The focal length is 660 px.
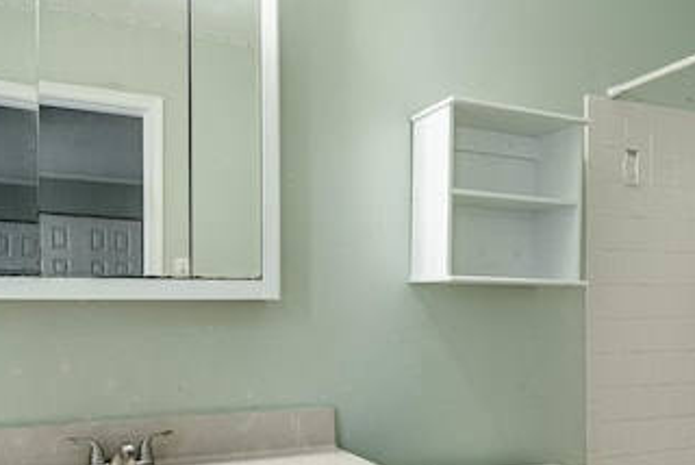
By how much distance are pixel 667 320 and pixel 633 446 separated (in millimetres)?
462

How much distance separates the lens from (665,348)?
229cm

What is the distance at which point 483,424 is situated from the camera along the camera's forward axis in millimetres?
1956

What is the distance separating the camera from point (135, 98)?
163 cm

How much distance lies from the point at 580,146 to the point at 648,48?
0.64 metres

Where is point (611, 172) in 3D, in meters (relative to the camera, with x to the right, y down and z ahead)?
(0.88, -0.19, 2.27)

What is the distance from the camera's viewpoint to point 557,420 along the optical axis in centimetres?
206

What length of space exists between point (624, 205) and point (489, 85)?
0.64 meters

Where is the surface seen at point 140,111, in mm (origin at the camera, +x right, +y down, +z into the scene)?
(-503, -283, 1629)

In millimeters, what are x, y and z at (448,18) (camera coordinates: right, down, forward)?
(300, -627, 2077)

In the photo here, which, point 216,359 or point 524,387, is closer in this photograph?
point 216,359

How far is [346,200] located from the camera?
187 cm

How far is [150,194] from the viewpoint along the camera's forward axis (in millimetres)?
1607

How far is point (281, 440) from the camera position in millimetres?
1670

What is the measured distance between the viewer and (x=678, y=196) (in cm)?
239

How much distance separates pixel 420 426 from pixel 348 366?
11.6 inches

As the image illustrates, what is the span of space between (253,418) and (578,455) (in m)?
1.11

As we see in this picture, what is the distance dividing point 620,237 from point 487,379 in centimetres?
71

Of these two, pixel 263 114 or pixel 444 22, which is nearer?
pixel 263 114

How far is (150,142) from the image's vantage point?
162 cm

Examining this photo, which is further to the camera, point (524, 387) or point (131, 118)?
point (524, 387)
